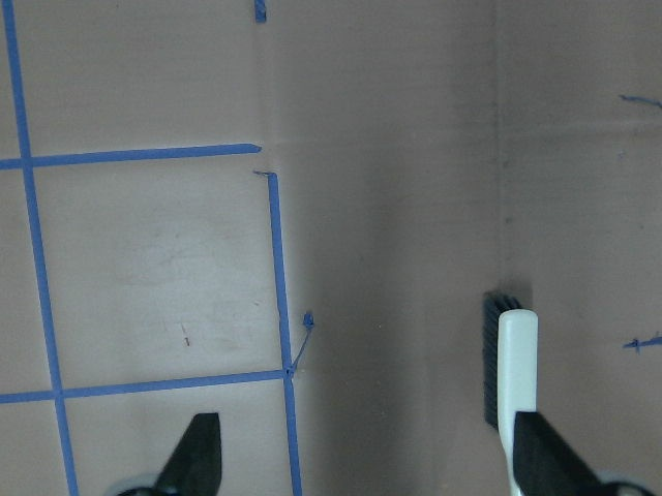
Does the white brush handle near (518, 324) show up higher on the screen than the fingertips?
yes

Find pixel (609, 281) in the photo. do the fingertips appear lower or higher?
lower

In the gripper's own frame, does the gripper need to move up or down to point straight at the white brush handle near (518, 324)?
down

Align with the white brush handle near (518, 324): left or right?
right

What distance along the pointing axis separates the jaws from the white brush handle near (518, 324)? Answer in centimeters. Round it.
31 cm

